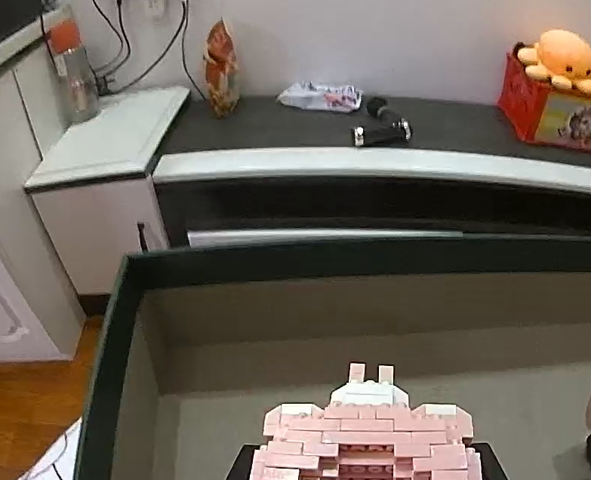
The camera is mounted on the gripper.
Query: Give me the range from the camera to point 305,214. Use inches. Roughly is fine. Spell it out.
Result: Thirty-eight inches.
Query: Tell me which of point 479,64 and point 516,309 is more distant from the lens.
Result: Point 479,64.
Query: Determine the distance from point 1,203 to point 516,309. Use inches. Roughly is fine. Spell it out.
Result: Thirty-eight inches.
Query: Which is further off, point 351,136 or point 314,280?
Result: Point 351,136.
